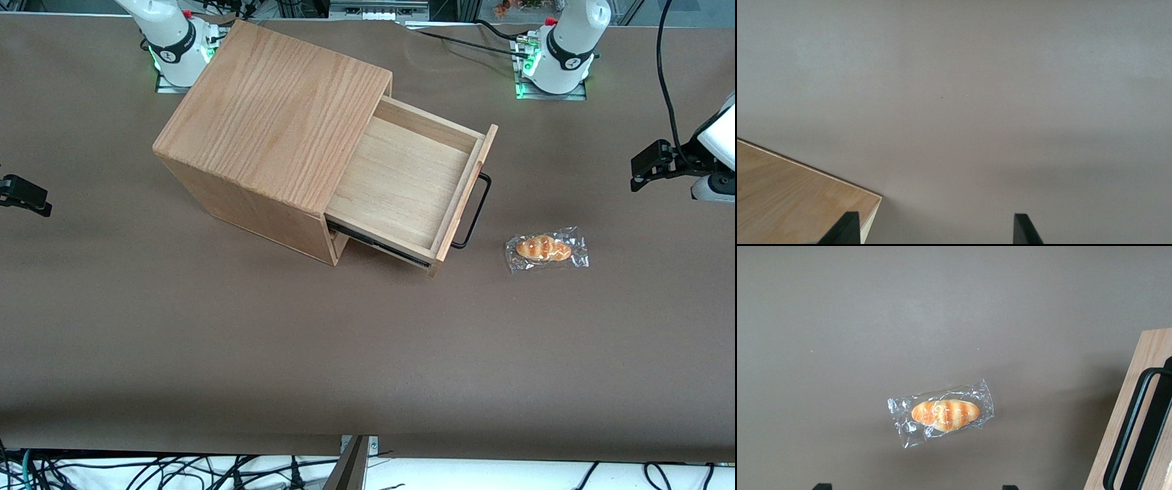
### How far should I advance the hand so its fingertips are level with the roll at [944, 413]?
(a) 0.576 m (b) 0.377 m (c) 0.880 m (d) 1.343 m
b

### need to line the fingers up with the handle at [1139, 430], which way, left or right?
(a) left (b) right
b

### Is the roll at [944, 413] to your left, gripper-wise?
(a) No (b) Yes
a

